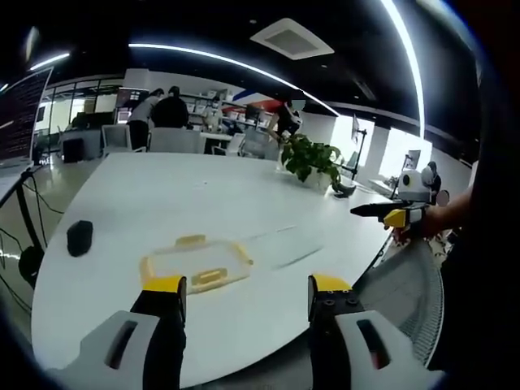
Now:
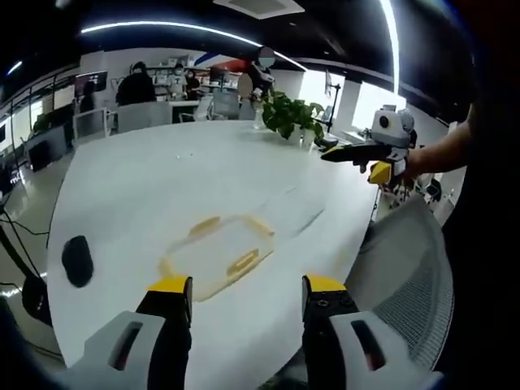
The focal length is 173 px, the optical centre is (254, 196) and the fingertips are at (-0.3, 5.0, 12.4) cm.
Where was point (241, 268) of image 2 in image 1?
[206, 282]
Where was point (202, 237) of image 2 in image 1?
[186, 250]
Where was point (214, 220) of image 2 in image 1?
[200, 238]
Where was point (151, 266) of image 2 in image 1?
[134, 261]
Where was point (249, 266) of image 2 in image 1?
[216, 283]
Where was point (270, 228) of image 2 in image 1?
[248, 256]
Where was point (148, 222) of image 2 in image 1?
[147, 228]
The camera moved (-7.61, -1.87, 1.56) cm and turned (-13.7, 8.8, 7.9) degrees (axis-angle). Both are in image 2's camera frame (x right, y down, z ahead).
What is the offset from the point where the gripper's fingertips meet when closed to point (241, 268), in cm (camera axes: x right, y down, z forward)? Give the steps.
Match in image 1: (206, 282)
Lens distortion: large, but it has little effect on this depth
With the camera's turn undone = (206, 282) rotated by (13.7, -8.8, -7.9) degrees = (191, 245)
Parallax in x = 191 - 241 = -50 px
Pixels from centre = 191 - 254 = -63 px
Depth = (focal length · move right - pixels from centre · move ahead) / parallax = (173 · (-7.61) - (-63) · 1.56) / (-50) = (-1316.53 - (-98.28)) / (-50) = -1218.25 / (-50) = 24.4 cm
Right of the camera ≈ -2.0 cm
Down from the camera ≈ 10.8 cm
From the fingertips = (right, down, depth) - fingertips = (-2.0, 10.8, 24.4) - (-0.3, 5.0, 12.4) = (-1.7, 5.8, 12.0) cm
If I closed now, would that point be between the fingertips? no
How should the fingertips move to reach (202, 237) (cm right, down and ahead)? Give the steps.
Match in image 1: (186, 250)
Lens distortion: too large to triangulate
Depth by eye ≈ 28.4 cm
Right of the camera ≈ -9.0 cm
Down from the camera ≈ 7.1 cm
From the fingertips = (right, down, depth) - fingertips = (-9.0, 7.1, 28.4) - (-0.3, 5.0, 12.4) = (-8.7, 2.1, 16.0) cm
If I closed now, would that point be between the fingertips? no
